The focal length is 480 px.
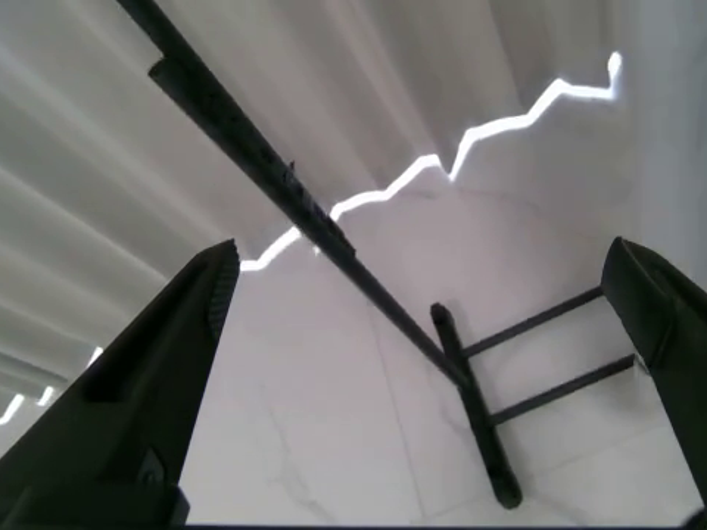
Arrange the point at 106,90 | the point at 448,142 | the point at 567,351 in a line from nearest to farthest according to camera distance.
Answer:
the point at 567,351, the point at 106,90, the point at 448,142

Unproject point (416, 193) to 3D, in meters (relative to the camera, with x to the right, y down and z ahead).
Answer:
(0.162, -0.181, 1.211)

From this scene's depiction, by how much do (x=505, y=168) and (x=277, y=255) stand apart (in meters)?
0.644

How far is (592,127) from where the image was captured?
105.5 cm

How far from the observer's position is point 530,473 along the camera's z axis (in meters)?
0.736

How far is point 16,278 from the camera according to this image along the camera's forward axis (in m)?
1.211

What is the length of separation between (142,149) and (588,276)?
0.956 m

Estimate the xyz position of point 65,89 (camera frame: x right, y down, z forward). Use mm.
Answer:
(-550, -338, 949)

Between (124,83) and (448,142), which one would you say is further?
(448,142)

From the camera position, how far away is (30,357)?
54.26 inches

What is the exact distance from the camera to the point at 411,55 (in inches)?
40.26

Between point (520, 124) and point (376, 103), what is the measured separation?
14.51 inches

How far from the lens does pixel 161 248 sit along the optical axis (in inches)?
49.45

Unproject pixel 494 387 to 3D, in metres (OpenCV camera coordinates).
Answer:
(0.251, 0.219, 0.834)

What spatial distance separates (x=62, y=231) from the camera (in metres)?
1.155

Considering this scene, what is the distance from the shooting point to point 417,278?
105.4 cm

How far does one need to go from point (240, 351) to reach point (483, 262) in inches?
24.63

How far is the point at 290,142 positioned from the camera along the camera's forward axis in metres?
1.127

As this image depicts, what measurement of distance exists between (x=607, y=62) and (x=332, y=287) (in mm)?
828

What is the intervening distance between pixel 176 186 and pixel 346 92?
1.490ft

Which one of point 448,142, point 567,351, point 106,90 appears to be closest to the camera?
point 567,351

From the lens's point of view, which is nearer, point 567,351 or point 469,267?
point 567,351
